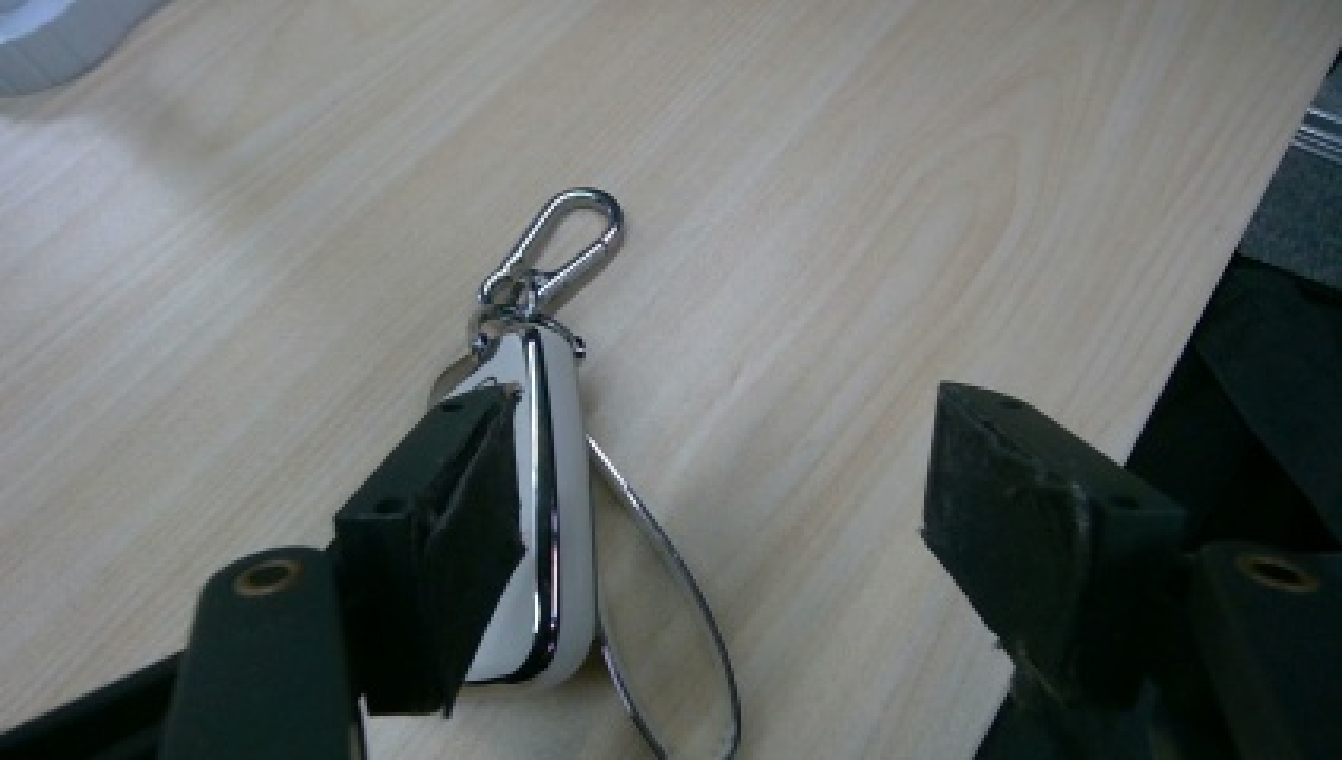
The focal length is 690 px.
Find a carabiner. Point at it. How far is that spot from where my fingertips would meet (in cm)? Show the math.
Where the fingertips would meet: at (729, 426), depth ≈ 11.4 cm
Carabiner: at (520, 289), depth ≈ 16.9 cm
Ahead = object depth - fingertip depth = 16.9 - 11.4 = 5.5 cm
Right of the fingertips ≈ -4.7 cm
Down from the fingertips ≈ -3.0 cm
Distance = √(ahead² + right² + down²) = √(5.5² + (-4.7)² + (-3.0)²) = 7.8 cm
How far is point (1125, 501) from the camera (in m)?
0.066
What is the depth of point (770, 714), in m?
0.132
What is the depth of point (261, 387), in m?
0.165
